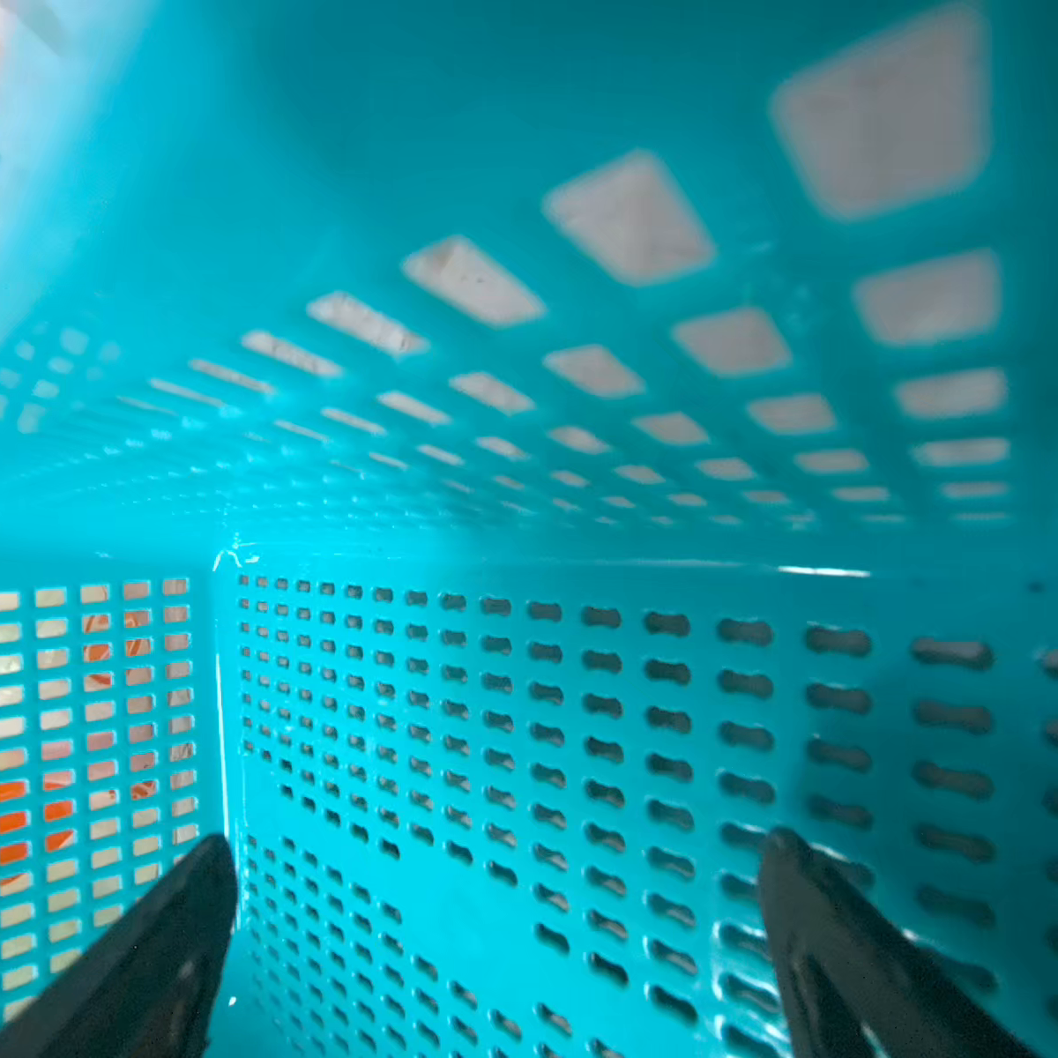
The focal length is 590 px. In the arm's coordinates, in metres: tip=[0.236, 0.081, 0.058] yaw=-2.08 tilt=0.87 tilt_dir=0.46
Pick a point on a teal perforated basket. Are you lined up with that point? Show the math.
Teal perforated basket: pixel (495, 538)
Spot straight below the gripper: (650, 765)
Offset right in the image: about -0.044 m
Offset up in the image: about 0.045 m
Image right, in the arm's axes = (cos(yaw), sin(yaw)) = (cos(-2.08), sin(-2.08)) = (-0.487, -0.873)
Image up, in the arm's axes = (-sin(yaw), cos(yaw)) = (0.873, -0.487)
Move = offset right * image right + offset up * image up = -0.044 * (-0.487, -0.873) + 0.045 * (0.873, -0.487) = (0.061, 0.016) m
Goal = tip + move = (0.236, 0.081) + (0.061, 0.016) = (0.297, 0.097) m
Length of the move = sqrt(0.061^2 + 0.016^2) = 0.063 m
Lined up (within 0.02 m)? 0.063 >= 0.02, so no
